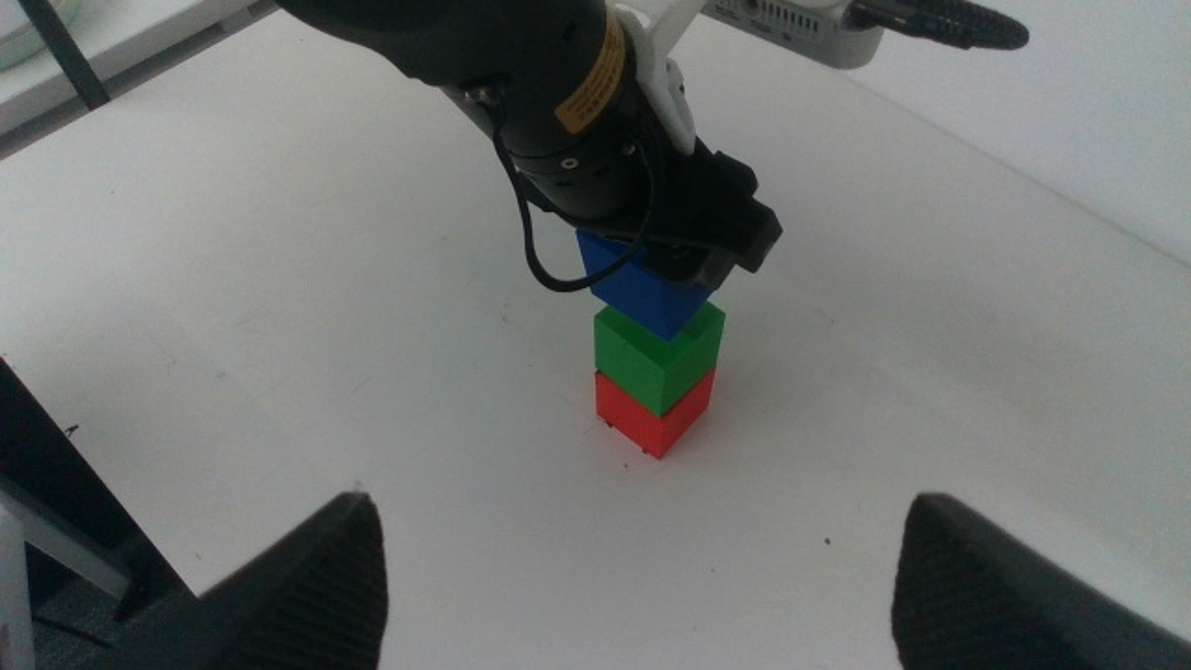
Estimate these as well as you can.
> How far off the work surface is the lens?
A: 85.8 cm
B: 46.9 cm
B: 46.9 cm
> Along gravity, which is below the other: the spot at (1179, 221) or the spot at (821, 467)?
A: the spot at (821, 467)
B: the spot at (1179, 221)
A: the spot at (821, 467)
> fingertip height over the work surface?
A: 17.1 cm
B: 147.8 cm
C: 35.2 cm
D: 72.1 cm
C: 35.2 cm
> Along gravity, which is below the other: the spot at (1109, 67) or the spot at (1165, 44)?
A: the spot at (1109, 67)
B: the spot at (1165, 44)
A: the spot at (1109, 67)
